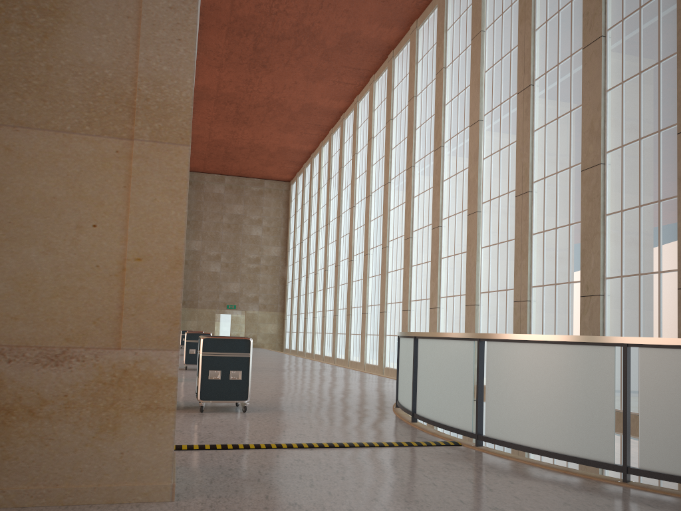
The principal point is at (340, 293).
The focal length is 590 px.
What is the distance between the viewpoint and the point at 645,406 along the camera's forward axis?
6993 millimetres

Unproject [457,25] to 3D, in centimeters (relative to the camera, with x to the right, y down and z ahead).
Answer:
(496, -1134, 2487)

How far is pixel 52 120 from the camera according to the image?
566 centimetres

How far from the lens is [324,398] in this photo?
50.3 feet

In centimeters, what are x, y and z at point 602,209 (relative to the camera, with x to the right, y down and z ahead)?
(692, -224, 1556)

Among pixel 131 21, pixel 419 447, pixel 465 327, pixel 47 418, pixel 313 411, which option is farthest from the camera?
pixel 465 327

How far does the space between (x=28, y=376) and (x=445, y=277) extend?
20.7 meters

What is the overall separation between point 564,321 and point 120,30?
1448 cm

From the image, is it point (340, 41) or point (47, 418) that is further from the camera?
point (340, 41)

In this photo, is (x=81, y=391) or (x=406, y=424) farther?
(x=406, y=424)

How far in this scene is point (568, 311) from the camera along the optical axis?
55.1ft

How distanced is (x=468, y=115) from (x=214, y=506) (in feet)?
69.1

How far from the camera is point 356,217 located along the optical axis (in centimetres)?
3795

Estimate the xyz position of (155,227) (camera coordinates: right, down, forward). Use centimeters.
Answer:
(-184, -66, 583)

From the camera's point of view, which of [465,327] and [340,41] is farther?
[340,41]

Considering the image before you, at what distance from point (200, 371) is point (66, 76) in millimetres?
7111

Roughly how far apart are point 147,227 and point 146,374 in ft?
4.73

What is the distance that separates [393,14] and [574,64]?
14.2 m

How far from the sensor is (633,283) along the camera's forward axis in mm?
14490

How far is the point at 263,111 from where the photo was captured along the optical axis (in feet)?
138

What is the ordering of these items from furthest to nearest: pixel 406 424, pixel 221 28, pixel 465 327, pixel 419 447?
pixel 221 28 → pixel 465 327 → pixel 406 424 → pixel 419 447

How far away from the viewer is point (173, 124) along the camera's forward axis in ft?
19.5

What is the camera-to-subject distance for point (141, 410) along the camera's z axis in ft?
18.7
